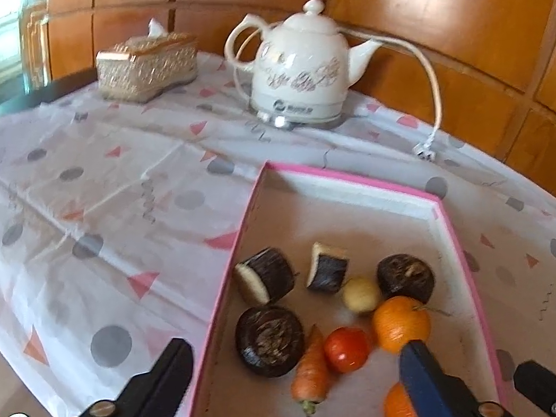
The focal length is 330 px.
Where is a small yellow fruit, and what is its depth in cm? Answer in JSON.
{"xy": [361, 294], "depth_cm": 22.2}
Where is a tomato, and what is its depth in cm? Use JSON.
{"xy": [347, 349], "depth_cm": 18.5}
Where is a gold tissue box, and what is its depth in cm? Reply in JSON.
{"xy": [147, 68], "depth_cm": 43.9}
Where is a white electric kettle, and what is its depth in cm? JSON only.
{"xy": [301, 69], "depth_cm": 39.4}
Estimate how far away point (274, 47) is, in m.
0.392
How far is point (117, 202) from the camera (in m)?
0.284
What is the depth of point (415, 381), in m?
0.094
